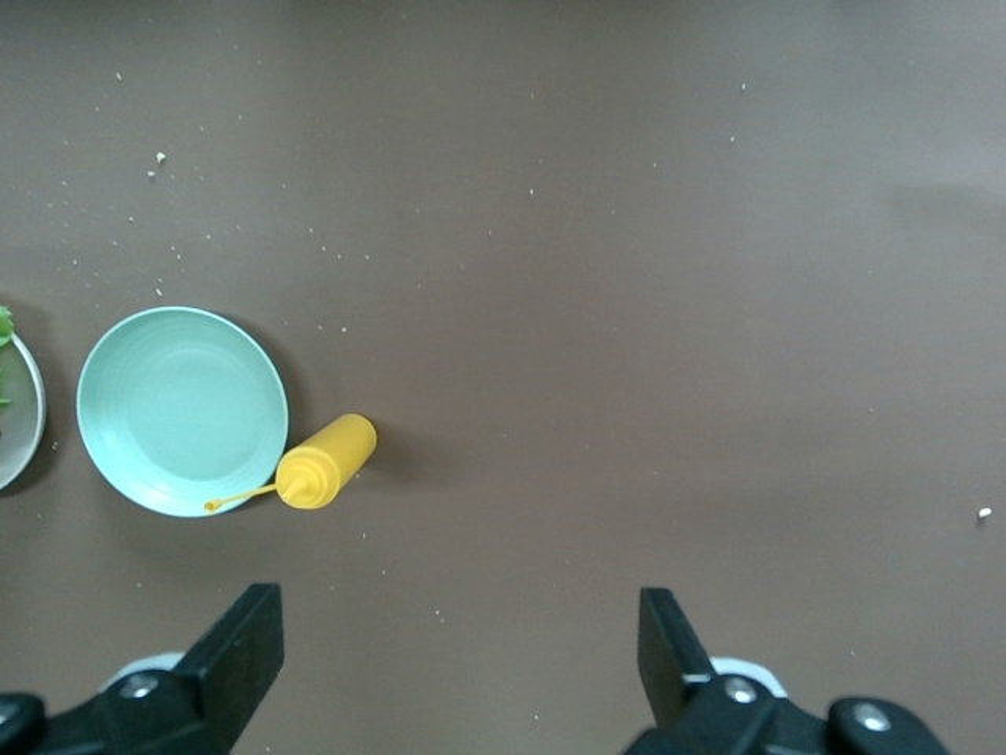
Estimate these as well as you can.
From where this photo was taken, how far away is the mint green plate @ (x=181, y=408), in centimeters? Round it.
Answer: Depth: 58 centimeters.
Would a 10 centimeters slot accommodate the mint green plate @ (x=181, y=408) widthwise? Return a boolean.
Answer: false
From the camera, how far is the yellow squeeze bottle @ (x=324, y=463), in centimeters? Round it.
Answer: Approximately 44 centimeters.
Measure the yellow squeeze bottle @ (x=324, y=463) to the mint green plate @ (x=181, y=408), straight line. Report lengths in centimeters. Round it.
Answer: About 23 centimeters.
